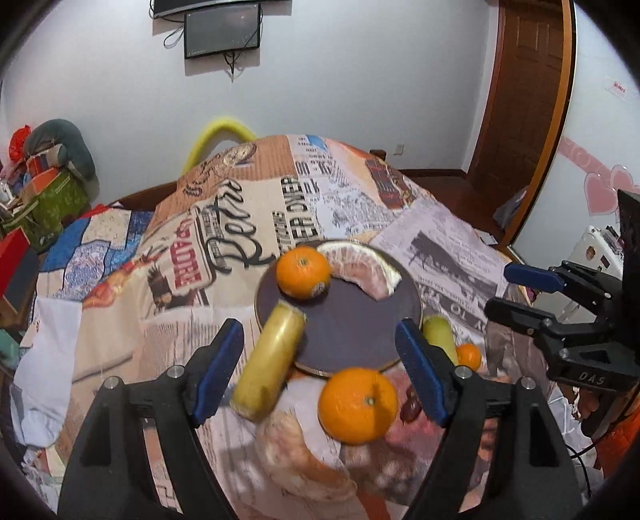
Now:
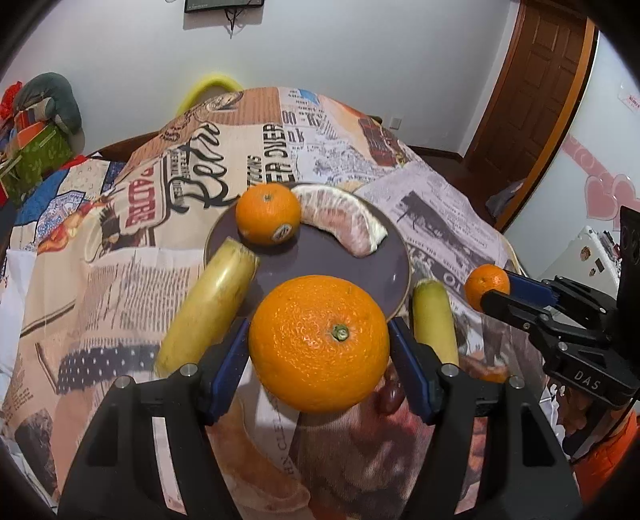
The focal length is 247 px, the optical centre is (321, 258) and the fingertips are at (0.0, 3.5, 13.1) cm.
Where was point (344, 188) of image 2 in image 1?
[362, 240]
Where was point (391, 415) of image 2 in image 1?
[413, 422]
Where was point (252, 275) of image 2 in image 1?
[303, 329]
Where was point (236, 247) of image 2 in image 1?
[288, 309]
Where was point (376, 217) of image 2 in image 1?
[391, 265]
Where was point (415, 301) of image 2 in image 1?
[426, 333]
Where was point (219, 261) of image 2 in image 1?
[276, 321]
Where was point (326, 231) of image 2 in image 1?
[351, 282]
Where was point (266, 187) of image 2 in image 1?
[299, 251]
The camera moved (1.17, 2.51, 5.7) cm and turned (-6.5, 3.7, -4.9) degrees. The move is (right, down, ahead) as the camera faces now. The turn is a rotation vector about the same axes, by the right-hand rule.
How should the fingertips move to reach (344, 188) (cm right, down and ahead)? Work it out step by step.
Match in image 1: (362, 240)
Lens distortion: small
Without the rotation = (362, 240) rotated by (6.5, -3.7, 4.9) degrees = (349, 215)
Shift in y = 215 - 188 = 27 px
Pixels from centre = 215 - 258 = -43 px
Depth = (focal length * move down - pixels from centre * move ahead) / shift = (247 * 2.51 - (-43) * 5.7) / 27 = (619.97 - (-245.1)) / 27 = 865.07 / 27 = 32.0 cm
Right of the camera ~ 3.2 cm
Down from the camera ~ -9.3 cm
From the fingertips = (right, down, depth) - fingertips = (3.2, -9.3, 32.0) - (0.0, 3.5, 13.1) = (3.2, -12.8, 18.9) cm
Is that point where the fingertips would close? no
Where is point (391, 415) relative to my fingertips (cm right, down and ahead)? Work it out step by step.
Match in image 1: (413, 422)
Lens distortion: too large to triangulate
Depth by eye ~ 14.4 cm
Right of the camera ~ 5.0 cm
Down from the camera ~ 11.2 cm
From the fingertips = (right, down, depth) - fingertips = (5.0, 11.2, 14.4) - (0.0, 3.5, 13.1) = (5.0, 7.7, 1.3) cm
Is that point where the fingertips would close? no
